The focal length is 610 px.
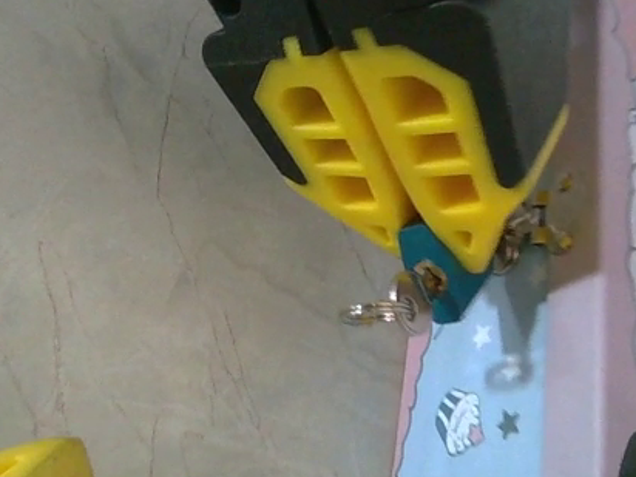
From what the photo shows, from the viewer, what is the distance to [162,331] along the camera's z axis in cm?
15.5

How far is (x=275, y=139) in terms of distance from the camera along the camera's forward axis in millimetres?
120

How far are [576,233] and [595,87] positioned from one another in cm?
3.9

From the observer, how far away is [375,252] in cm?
19.3

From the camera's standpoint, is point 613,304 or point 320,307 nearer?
point 613,304

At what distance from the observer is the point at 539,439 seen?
0.130 m

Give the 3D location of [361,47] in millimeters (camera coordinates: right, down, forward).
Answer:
(7, -29, 92)

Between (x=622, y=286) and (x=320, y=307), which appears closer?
(x=622, y=286)

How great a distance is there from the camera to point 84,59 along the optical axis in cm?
16.4

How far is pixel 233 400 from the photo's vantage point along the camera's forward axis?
0.520 ft

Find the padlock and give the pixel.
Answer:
[429,275]

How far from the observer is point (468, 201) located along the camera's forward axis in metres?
0.114

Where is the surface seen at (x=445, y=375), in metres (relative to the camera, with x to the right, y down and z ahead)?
(0.035, 0.038, 0.166)

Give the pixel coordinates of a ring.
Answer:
(382, 312)

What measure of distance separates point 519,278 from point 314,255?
0.061 meters

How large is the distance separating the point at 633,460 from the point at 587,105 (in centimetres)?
9.2

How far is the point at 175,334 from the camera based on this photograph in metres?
0.156

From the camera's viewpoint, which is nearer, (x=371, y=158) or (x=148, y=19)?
(x=371, y=158)

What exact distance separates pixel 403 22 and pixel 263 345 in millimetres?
105
